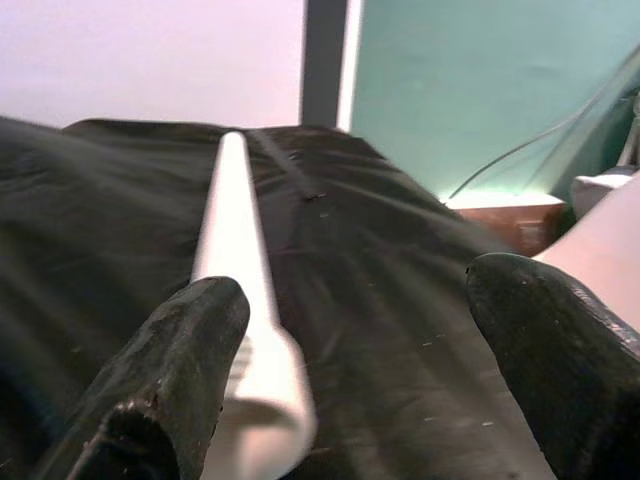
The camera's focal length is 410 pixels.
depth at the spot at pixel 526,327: 8 centimeters.
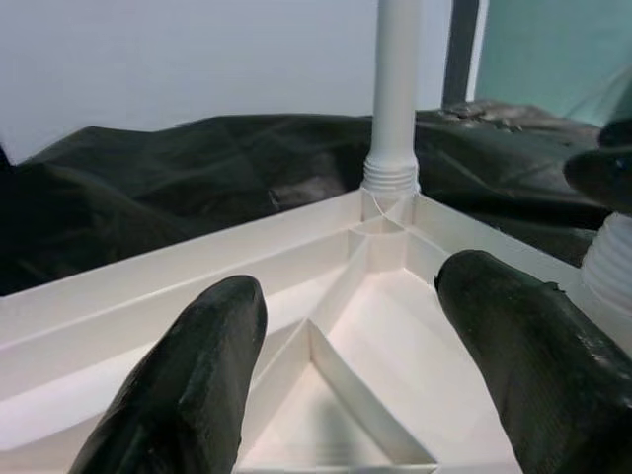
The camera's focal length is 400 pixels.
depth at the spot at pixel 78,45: 48 centimeters.
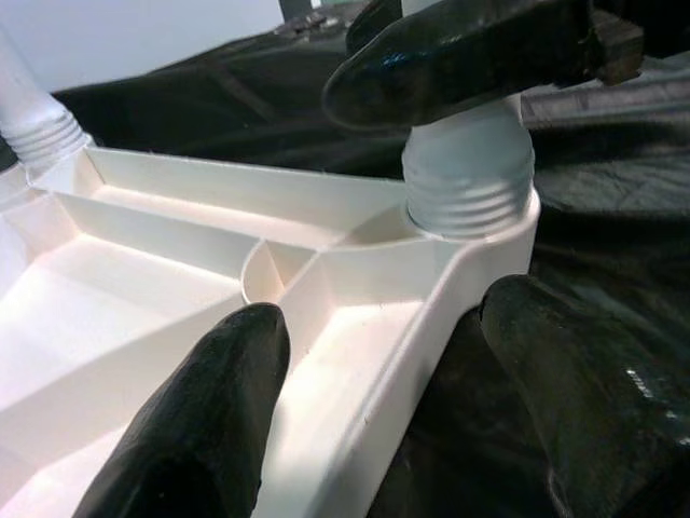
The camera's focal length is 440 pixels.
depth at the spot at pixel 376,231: 19 centimeters.
